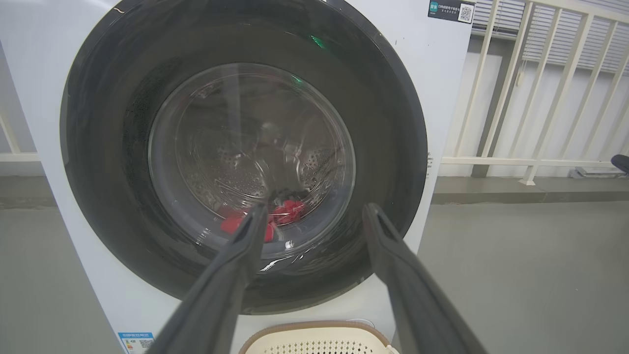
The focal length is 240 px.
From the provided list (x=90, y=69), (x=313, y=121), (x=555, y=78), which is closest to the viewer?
(x=90, y=69)

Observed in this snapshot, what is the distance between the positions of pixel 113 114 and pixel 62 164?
0.390ft

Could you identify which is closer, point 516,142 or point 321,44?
point 321,44

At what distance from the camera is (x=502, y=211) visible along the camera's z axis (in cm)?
120.6

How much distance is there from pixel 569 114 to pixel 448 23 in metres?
1.75

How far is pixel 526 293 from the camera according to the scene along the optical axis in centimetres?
72.4

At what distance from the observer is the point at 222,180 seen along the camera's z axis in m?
0.43

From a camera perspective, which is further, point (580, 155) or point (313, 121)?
point (580, 155)

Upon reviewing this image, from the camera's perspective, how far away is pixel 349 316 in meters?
0.49

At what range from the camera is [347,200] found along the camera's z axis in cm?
38.7

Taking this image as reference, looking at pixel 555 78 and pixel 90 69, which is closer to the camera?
pixel 90 69

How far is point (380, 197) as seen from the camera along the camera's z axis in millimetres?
353

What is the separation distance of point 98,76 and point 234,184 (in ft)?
0.79

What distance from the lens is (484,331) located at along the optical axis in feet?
2.03

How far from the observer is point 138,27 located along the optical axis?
0.819ft

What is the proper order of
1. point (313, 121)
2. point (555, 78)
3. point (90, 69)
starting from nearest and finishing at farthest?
1. point (90, 69)
2. point (313, 121)
3. point (555, 78)

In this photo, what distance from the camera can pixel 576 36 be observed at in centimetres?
115.0

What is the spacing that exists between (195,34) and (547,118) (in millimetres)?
1879

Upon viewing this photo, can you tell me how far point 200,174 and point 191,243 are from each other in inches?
4.51

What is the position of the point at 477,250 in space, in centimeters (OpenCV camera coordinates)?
(63.6, 30.8, 92.0)

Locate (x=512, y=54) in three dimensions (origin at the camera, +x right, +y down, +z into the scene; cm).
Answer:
(107.9, -63.7, 126.2)

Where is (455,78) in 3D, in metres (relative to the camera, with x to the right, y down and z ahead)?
(0.202, -0.133, 0.340)

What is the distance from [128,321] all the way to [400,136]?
0.57 metres
